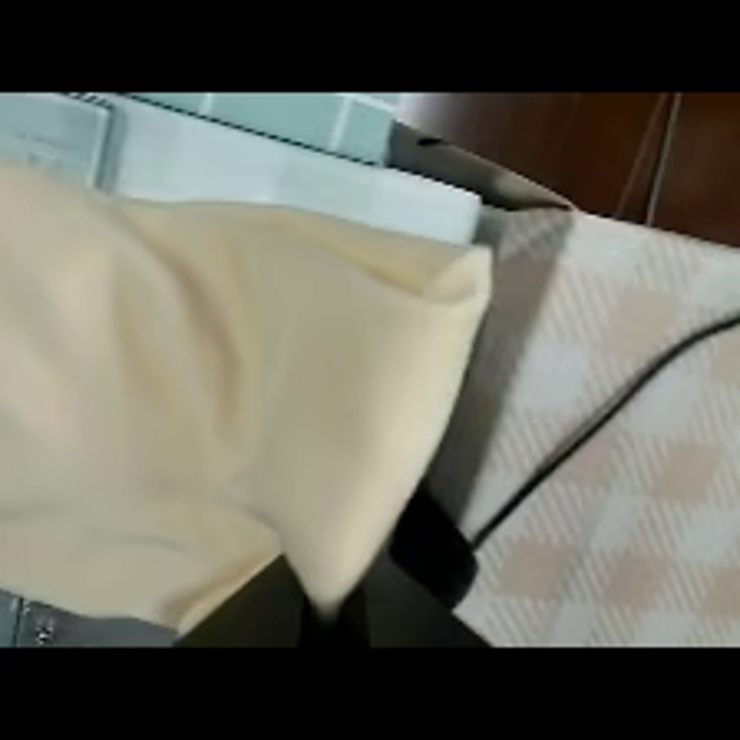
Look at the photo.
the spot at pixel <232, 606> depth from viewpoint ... 148mm
